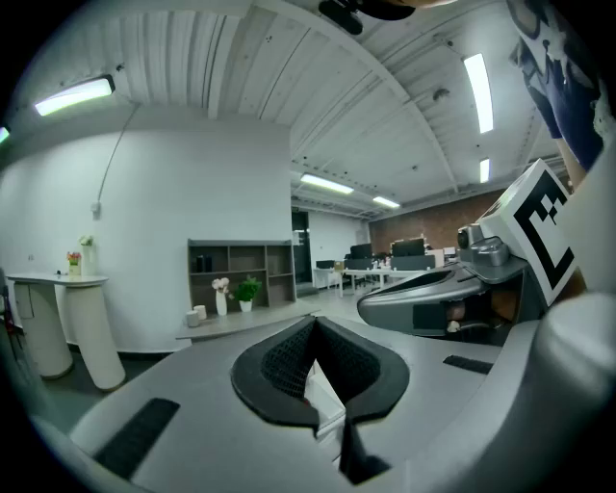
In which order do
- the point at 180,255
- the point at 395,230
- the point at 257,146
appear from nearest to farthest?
the point at 180,255
the point at 257,146
the point at 395,230

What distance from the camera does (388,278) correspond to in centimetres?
277.2

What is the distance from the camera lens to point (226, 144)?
1251 millimetres

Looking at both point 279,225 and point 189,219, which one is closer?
point 189,219

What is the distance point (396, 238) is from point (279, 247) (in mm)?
4991

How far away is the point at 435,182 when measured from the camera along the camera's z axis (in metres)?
3.067

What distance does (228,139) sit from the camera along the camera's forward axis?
1261 millimetres

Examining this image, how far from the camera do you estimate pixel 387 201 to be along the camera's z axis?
3772mm

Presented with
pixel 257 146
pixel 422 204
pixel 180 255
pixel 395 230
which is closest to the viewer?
pixel 180 255

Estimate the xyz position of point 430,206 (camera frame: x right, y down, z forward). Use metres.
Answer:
(4.019, -1.316, 3.981)

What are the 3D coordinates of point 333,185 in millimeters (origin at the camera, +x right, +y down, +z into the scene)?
(441, -1173, 2683)

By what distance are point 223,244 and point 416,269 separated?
8.939 feet

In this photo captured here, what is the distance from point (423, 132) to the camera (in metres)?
1.603

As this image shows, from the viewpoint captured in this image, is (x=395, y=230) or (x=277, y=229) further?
(x=395, y=230)

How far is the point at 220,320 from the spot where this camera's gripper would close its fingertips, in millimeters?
1144

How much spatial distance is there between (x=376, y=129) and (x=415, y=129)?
0.632 meters

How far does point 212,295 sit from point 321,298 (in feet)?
10.127

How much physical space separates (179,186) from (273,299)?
1.405 m

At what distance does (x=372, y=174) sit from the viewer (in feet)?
10.015

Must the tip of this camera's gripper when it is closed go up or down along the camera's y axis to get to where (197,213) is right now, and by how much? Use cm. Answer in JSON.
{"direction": "up", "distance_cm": 34.2}

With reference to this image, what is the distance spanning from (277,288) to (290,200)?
97.1 cm

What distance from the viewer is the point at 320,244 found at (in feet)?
16.570

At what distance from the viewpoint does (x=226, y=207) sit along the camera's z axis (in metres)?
1.232

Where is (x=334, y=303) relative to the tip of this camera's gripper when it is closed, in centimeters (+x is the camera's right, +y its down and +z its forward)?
(56.1, 134.4, 322.1)

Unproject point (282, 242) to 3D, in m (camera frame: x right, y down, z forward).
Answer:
(-0.274, -0.035, 1.393)

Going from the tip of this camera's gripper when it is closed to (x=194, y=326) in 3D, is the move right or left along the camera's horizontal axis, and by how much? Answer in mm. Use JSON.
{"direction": "left", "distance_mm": 774}

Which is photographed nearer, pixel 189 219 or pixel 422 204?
pixel 189 219
